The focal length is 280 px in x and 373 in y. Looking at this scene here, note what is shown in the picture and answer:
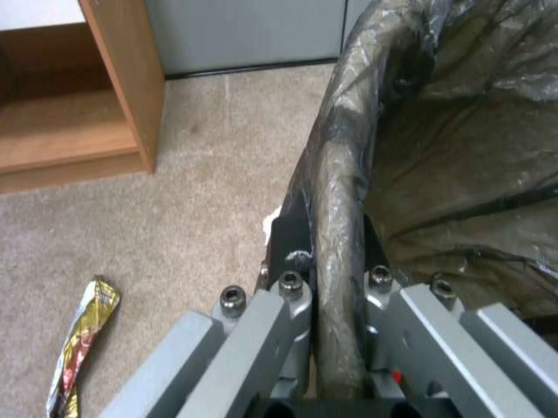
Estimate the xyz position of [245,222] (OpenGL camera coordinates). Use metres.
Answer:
(-0.075, -0.009, -0.595)

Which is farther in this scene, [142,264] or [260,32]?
[260,32]

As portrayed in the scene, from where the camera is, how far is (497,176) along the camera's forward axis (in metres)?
0.22

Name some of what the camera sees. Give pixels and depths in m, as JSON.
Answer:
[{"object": "yellow wrapper", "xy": [82, 342], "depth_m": 0.444}]

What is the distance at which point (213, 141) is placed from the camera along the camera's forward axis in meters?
0.72

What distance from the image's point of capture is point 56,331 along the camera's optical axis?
0.49 metres

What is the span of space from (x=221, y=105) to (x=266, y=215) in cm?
33.3

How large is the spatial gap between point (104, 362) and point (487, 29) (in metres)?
0.57

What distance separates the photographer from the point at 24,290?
53.0cm

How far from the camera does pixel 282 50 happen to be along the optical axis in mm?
843

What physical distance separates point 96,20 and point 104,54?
4.8 cm

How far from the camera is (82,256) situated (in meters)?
0.56

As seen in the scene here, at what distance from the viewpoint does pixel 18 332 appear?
490mm

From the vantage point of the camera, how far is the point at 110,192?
0.65m

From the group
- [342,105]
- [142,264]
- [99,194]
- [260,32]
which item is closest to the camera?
[342,105]

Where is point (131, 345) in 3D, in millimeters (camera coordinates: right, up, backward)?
(-254, -163, -477)

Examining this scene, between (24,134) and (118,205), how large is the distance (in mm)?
265

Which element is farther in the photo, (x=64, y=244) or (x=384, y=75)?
(x=64, y=244)
